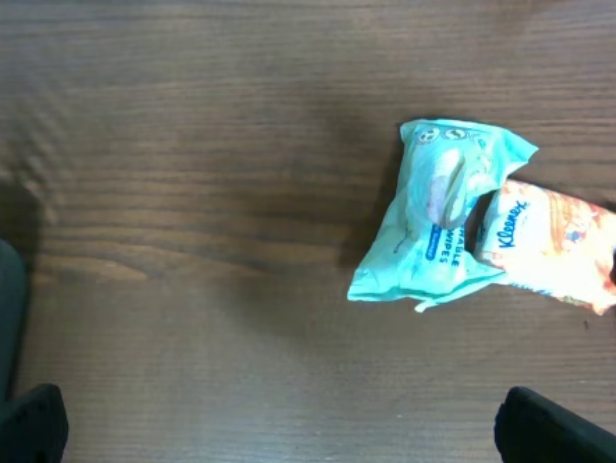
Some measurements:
How far does the arm still need to advance before the fingertips are even with the teal packet at 418,265? Tell me briefly. -> Around 0.130 metres to go.
If the gripper were to line up with the teal packet at 418,265, would it shift left or right? Tell me briefly. -> For the teal packet at 418,265, it's right.
